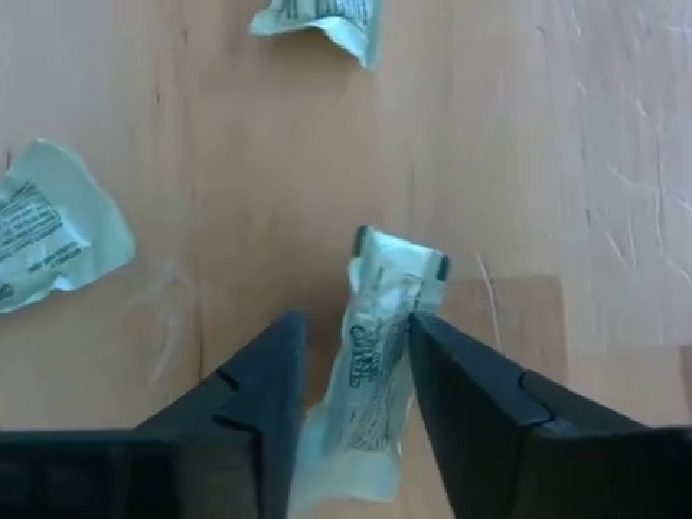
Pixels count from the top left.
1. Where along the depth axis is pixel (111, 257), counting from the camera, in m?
roughly 0.097 m
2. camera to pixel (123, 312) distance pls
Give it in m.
roughly 0.103 m
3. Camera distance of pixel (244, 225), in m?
roughly 0.107 m
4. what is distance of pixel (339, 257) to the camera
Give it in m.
roughly 0.109 m
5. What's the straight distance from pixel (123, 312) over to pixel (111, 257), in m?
roughly 0.014 m
